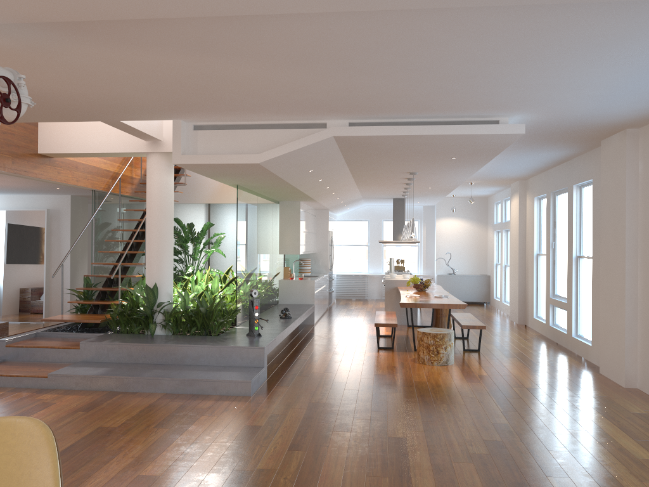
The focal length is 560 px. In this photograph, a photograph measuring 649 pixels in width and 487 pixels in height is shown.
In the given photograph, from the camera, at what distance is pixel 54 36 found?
336 centimetres

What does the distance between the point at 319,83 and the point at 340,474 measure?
9.18 feet

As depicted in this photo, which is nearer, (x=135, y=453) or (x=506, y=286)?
(x=135, y=453)

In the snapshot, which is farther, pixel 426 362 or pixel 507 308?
pixel 507 308

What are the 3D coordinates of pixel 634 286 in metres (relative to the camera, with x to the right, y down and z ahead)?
(3.24, 0.45, 5.86)

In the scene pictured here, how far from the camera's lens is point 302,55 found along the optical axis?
3669 mm

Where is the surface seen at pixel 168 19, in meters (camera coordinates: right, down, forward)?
(-0.86, -1.23, 3.10)

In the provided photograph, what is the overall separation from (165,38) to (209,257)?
7.18m

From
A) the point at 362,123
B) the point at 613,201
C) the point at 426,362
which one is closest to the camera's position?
the point at 362,123

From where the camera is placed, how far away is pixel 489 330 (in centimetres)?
983

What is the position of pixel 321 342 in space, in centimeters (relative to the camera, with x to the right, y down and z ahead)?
(-4, 149, 843)

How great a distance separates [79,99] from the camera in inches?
191

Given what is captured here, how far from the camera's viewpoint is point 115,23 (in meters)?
3.16

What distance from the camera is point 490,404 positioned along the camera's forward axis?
523 centimetres

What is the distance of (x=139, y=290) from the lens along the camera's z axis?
702cm

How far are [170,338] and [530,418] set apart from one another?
3.93 meters

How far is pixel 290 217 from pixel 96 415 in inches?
238

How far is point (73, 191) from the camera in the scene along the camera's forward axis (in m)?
9.54

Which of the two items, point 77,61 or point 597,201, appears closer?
point 77,61

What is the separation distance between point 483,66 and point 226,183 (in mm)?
4282

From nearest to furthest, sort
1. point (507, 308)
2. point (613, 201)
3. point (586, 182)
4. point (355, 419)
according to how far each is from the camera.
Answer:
point (355, 419), point (613, 201), point (586, 182), point (507, 308)

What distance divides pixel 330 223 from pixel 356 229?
7.88 feet

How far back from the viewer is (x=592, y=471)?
145 inches
